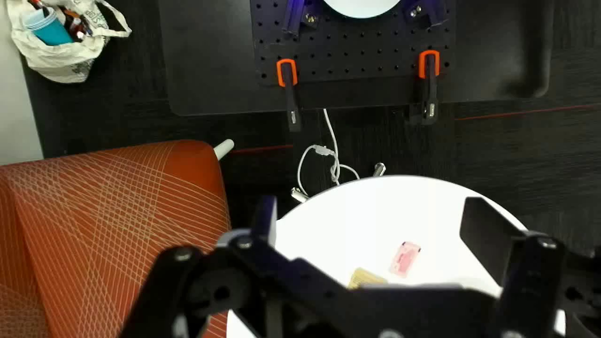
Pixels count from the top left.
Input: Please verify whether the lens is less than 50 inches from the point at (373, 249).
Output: yes
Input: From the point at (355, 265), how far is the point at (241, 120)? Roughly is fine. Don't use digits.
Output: thirty-four inches
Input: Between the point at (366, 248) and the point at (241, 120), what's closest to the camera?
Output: the point at (366, 248)
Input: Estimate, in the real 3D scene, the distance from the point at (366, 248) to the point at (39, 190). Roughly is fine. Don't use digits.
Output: thirty-two inches
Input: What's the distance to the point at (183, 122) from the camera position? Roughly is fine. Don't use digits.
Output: fifty-one inches
